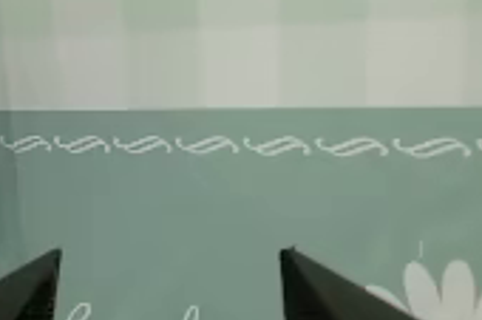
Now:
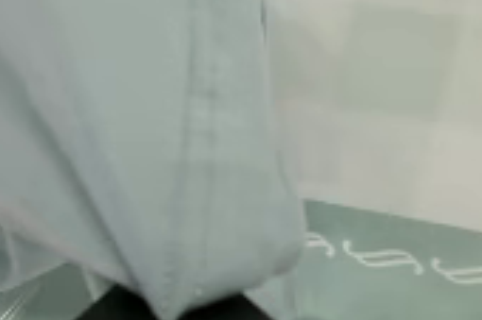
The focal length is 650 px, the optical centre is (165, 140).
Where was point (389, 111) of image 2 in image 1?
[331, 17]
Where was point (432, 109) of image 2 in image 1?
[365, 7]
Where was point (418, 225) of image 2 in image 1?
[378, 113]
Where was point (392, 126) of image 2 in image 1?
[336, 28]
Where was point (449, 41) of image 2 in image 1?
out of view
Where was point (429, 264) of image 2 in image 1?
[396, 148]
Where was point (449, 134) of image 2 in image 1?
[385, 26]
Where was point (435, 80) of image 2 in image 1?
out of view
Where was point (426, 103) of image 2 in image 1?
[359, 3]
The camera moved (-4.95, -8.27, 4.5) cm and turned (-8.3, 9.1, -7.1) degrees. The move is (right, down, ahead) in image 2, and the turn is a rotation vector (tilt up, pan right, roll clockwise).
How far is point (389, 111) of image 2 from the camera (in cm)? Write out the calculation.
In image 1: (331, 17)
Lens distortion: small
With the camera's turn undone = (331, 17) rotated by (8.3, -9.1, 7.1) degrees = (248, -63)
Disparity in y = -63 - 111 = -174 px
Pixels from centre = -63 - 140 = -203 px
Depth = (focal length × move down - pixels from centre × move ahead) / disparity = (650 × (-8.27) - (-203) × 4.5) / (-174) = (-5375.5 - (-913.5)) / (-174) = -4462 / (-174) = 25.6 cm
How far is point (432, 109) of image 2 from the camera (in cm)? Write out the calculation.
In image 1: (365, 7)
Lens distortion: small
With the camera's turn undone = (365, 7) rotated by (8.3, -9.1, 7.1) degrees = (282, -68)
Disparity in y = -68 - 109 = -177 px
Pixels from centre = -68 - 140 = -208 px
Depth = (focal length × move down - pixels from centre × move ahead) / disparity = (650 × (-8.27) - (-208) × 4.5) / (-177) = (-5375.5 - (-936)) / (-177) = -4439.5 / (-177) = 25.1 cm
